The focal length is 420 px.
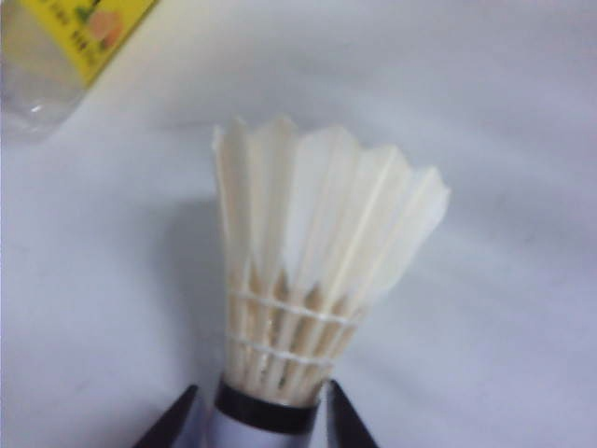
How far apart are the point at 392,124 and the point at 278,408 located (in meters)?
0.107

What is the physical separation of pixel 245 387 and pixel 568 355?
0.304ft

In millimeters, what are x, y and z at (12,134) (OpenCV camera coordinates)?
(-119, -37, 172)

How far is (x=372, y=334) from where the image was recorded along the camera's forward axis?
5.07 inches

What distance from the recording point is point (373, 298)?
0.101m

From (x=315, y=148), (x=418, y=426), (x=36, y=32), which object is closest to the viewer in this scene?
(x=315, y=148)

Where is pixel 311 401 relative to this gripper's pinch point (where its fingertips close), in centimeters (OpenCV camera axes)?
(1.0, 0.4, 0.6)

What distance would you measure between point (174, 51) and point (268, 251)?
0.420 ft

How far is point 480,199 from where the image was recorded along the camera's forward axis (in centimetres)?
14.3

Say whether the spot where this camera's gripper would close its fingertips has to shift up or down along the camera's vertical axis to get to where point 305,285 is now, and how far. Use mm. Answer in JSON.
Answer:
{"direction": "up", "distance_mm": 25}

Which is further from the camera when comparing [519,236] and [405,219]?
[519,236]

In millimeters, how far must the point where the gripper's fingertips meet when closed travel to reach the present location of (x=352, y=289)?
30

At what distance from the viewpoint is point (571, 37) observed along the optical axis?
6.53 inches

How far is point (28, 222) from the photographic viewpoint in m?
0.155

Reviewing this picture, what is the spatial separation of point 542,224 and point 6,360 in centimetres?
17.8

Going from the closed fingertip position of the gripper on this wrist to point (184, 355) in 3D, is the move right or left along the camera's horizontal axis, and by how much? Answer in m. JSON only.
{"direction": "left", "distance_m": 0.028}

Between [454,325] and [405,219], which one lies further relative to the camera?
[454,325]

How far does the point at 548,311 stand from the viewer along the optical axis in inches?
5.02

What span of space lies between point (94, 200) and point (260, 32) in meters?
0.097

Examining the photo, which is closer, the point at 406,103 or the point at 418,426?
the point at 418,426

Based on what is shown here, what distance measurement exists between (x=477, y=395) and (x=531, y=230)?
0.055 metres

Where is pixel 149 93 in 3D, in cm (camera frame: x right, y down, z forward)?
(-6.4, -5.4, 17.4)

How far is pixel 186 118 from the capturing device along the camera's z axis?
167mm

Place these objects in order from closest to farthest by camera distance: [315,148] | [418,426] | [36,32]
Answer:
[315,148] < [418,426] < [36,32]

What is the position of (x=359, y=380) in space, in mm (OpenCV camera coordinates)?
(16, 45, 124)

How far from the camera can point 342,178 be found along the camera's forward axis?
9.1cm

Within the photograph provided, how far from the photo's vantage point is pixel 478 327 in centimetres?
12.7
